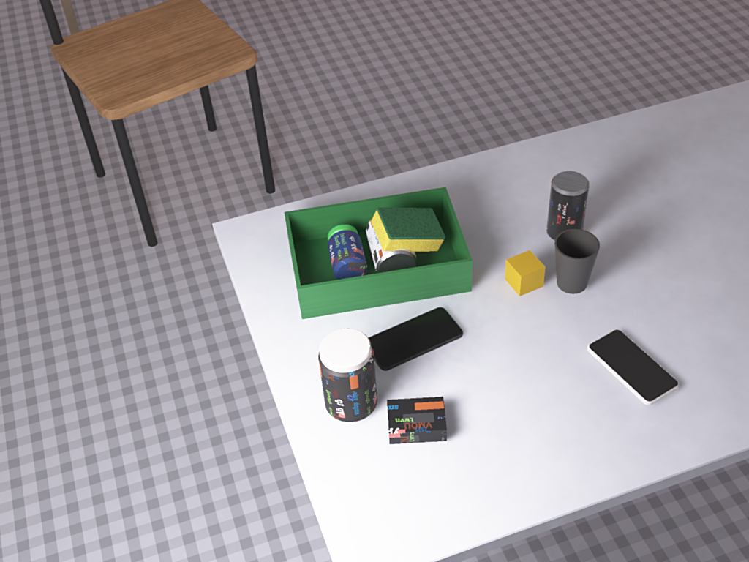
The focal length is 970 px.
Pixel x=432, y=373 has a depth from the camera of 5.2ft.
The distance between the lens and the jar seen at x=346, y=252 is 5.6ft.
The photo places the phone seen at x=633, y=366 at a depth of 5.1ft.
